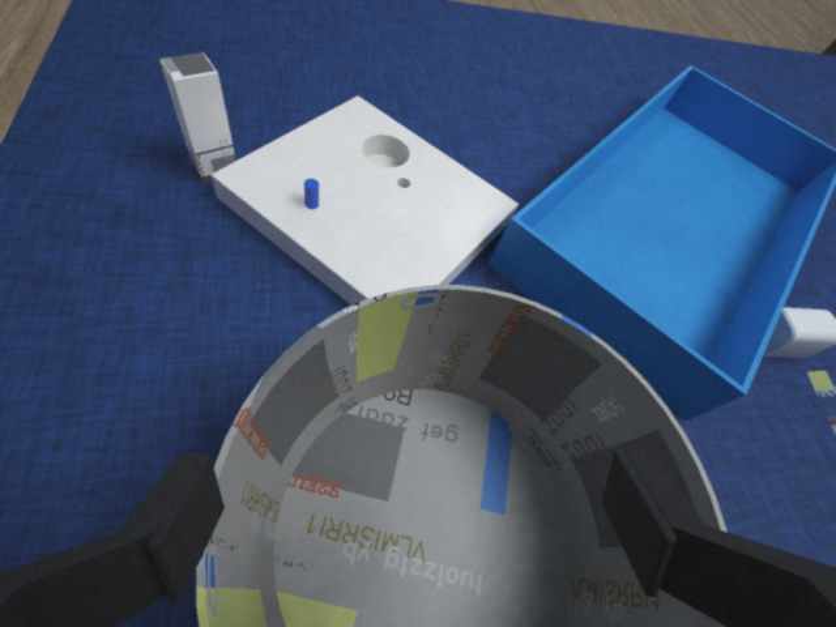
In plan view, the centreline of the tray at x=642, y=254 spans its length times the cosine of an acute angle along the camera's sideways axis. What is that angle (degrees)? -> 48°
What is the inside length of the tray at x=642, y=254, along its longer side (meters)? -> 0.308 m
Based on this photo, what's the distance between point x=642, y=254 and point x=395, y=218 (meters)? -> 0.193 m
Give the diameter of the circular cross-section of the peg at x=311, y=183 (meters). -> 0.009 m
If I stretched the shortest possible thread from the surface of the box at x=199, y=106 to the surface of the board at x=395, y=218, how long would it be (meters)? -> 0.008 m
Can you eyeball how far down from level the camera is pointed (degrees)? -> 57°
